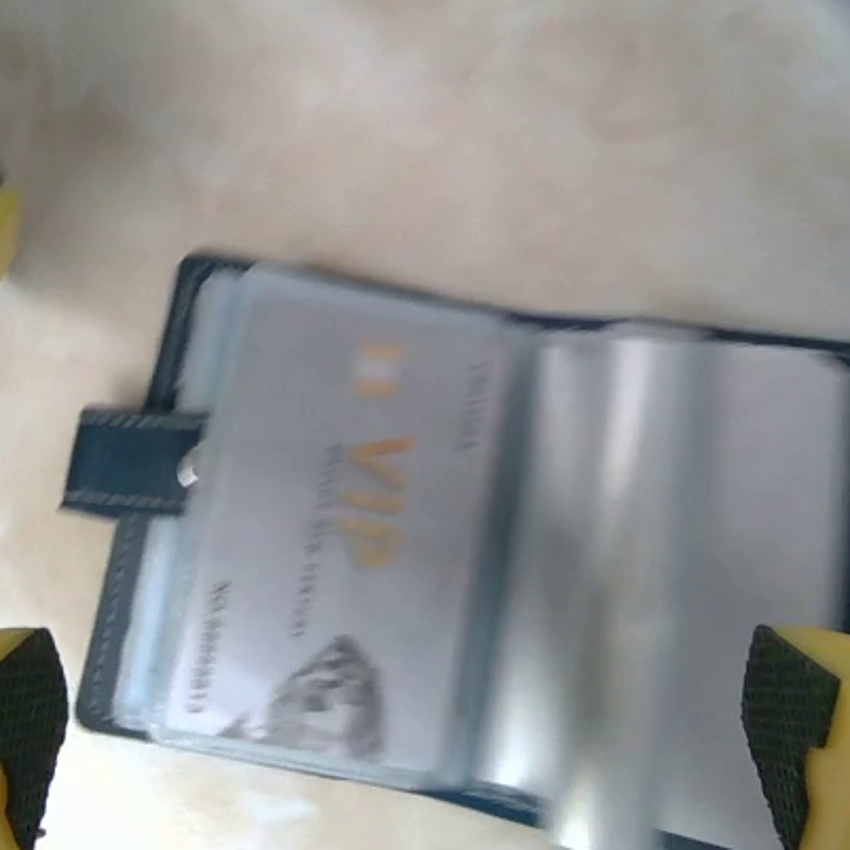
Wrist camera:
(1) In this picture, the pale VIP card at pixel (339, 559) is left of the gripper or right?
Solution: left
(2) Would the hand remain short of the pale VIP card at pixel (339, 559) following a 6 in forward move along its axis? Answer yes or no.
Solution: no
